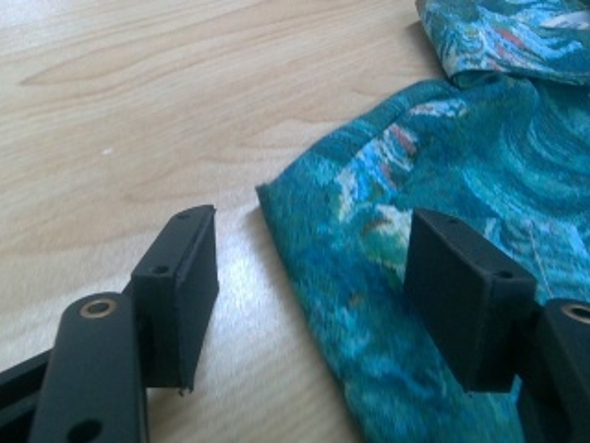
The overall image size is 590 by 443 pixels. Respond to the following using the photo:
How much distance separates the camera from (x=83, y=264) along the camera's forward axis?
0.344 feet

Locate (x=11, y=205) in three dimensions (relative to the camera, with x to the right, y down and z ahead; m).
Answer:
(-0.080, -0.004, 0.108)

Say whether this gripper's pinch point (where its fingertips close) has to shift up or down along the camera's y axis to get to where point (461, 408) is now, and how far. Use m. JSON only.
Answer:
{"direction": "down", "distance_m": 0.031}

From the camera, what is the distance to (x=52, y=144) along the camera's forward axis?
0.12 meters

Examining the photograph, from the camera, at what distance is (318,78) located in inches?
6.24

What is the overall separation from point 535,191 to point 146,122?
133mm

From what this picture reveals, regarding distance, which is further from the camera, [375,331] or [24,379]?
[375,331]

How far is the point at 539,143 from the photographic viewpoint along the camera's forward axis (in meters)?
0.15

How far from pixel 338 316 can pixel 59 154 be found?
0.10 metres

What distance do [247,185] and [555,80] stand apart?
11.9 centimetres

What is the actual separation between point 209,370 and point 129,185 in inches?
2.33

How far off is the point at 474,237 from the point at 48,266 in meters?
0.10

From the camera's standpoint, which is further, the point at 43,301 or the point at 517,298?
the point at 43,301

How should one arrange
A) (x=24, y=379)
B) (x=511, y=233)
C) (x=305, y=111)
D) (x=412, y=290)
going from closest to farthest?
(x=24, y=379) < (x=412, y=290) < (x=511, y=233) < (x=305, y=111)

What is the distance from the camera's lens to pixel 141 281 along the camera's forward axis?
0.07 metres

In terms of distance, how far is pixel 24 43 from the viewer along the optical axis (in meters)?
0.14

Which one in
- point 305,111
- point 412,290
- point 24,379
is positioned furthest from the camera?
point 305,111

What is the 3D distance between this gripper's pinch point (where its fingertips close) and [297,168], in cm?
2.5

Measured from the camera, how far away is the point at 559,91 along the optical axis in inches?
6.01

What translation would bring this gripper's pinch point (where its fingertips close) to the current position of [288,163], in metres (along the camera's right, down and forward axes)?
(-0.006, -0.027, 0.022)

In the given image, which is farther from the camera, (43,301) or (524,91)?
(524,91)

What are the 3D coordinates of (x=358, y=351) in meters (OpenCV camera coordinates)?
(0.016, 0.032, 0.100)

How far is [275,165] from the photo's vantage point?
13.4cm

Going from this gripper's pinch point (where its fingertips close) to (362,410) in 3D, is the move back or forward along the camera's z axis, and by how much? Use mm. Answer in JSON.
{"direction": "back", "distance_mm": 17}

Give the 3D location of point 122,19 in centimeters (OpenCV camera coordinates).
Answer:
(-6.7, -7.8, 15.1)

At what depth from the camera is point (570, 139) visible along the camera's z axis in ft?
0.48
